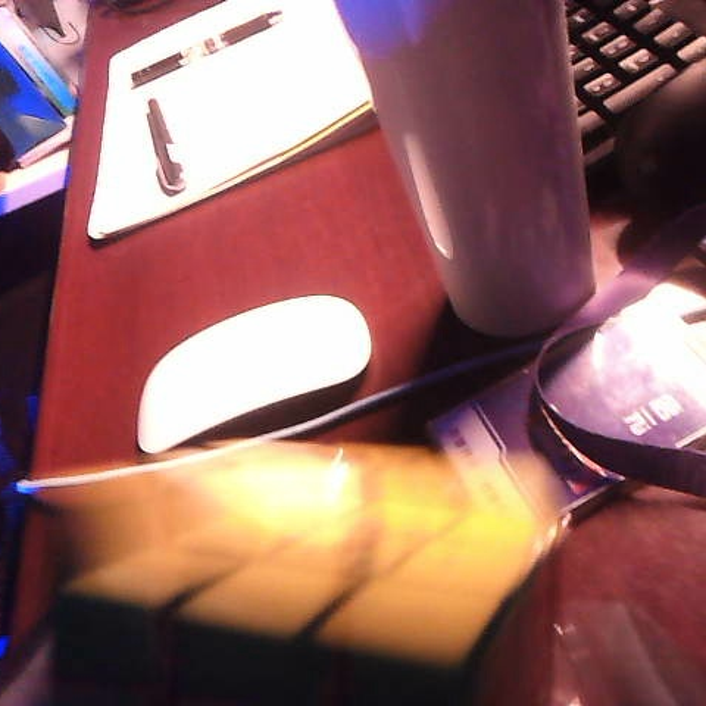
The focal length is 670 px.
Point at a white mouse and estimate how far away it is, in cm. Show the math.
Position in the image: (256, 368)
Opposite edges: (140, 406), (369, 337)
Size in the image = √((369 − 140)² + (406 − 337)²) = 239 px
Actual size ≈ 11.4 cm
Depth = focal length × actual size / size in the image = 670 × 11.4 / 239 = 32.0 cm
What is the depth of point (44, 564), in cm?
28.3
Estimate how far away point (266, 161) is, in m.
0.428
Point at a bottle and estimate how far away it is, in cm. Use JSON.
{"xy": [481, 162], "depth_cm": 21.5}
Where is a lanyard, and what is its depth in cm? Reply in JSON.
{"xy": [636, 390], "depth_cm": 24.3}
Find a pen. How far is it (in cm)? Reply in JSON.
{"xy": [243, 30], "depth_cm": 57.6}
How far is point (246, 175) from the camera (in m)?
0.428
